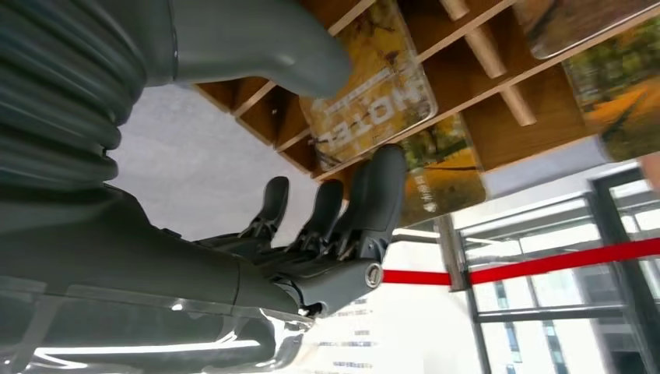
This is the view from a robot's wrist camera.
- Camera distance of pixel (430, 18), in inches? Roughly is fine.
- 5 inches.
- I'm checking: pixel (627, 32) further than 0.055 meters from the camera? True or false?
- true
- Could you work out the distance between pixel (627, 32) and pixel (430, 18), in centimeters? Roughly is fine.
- 6 centimeters
